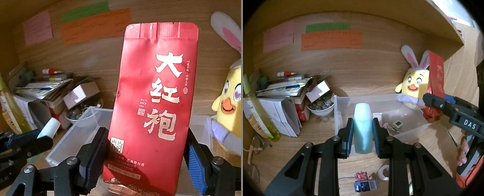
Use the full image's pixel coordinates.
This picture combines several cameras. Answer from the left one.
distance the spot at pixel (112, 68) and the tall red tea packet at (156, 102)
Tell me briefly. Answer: roughly 30 centimeters
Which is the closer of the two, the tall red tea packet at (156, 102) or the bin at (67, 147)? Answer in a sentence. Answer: The tall red tea packet is the nearer one.
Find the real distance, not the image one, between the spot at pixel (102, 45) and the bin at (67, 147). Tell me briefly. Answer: Roughly 24 centimeters in a straight line.
